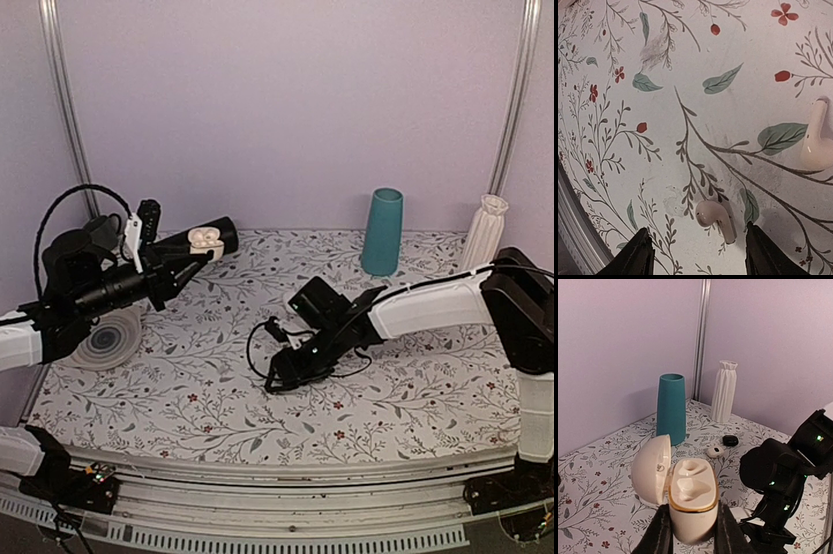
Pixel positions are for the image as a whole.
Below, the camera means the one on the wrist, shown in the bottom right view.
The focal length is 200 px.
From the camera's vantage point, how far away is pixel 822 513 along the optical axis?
1.285ft

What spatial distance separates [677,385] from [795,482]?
39.1 cm

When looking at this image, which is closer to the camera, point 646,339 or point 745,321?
point 646,339

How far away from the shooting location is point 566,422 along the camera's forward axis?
483 mm

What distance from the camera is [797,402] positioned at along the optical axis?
0.724m

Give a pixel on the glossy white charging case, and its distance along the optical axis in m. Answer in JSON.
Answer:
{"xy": [692, 494], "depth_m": 0.080}

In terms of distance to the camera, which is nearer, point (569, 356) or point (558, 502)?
point (558, 502)

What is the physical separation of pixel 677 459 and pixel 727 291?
716 millimetres

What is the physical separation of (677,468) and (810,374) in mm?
753

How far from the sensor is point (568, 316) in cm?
38.1

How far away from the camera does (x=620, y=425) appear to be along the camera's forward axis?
2.202 ft

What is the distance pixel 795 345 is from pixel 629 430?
2.305 feet

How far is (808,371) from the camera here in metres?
0.659

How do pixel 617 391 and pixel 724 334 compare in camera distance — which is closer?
pixel 617 391

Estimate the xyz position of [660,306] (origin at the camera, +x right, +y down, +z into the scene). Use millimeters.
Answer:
(-125, -397, 624)

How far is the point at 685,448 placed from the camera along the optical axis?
2.009 feet

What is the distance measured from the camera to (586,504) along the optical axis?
14.79 inches

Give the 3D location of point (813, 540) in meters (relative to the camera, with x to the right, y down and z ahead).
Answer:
(0.268, 0.282, 0.327)
